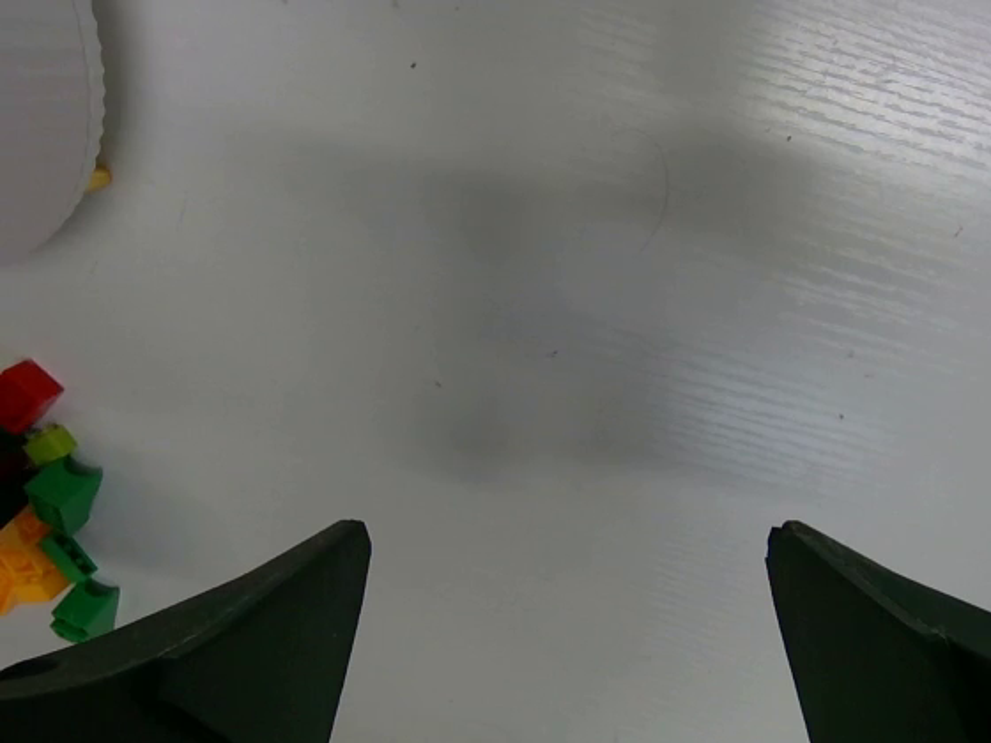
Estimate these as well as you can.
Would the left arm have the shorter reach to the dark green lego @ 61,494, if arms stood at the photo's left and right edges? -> yes
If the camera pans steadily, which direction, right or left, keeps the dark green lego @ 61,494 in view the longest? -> left
